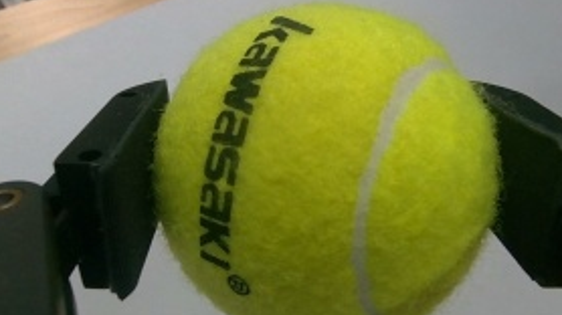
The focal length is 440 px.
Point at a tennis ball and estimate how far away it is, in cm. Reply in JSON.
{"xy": [326, 154], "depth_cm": 6.8}
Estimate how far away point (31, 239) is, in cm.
6.3
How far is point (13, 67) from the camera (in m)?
0.321
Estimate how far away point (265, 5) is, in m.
0.394
